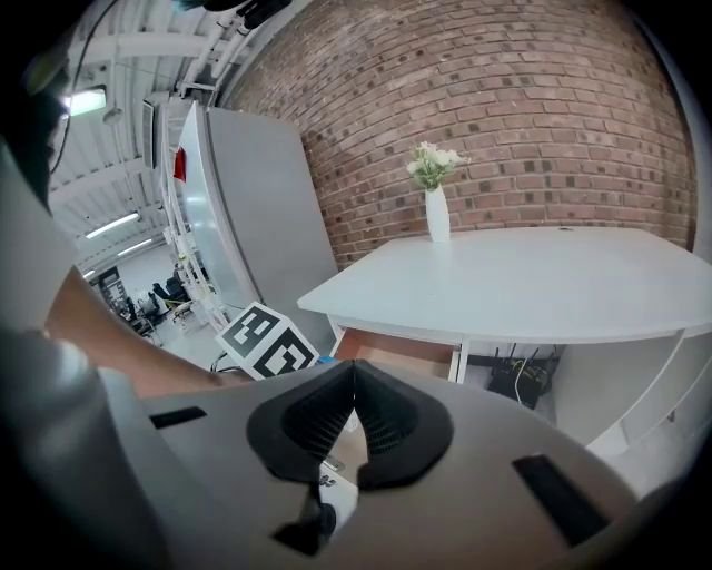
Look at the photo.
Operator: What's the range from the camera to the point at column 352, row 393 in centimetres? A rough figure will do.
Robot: 10
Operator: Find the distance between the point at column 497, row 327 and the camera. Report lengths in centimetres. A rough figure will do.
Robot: 16
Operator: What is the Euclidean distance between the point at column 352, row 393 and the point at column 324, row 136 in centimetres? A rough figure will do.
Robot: 105
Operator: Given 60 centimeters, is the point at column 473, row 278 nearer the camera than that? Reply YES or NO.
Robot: YES
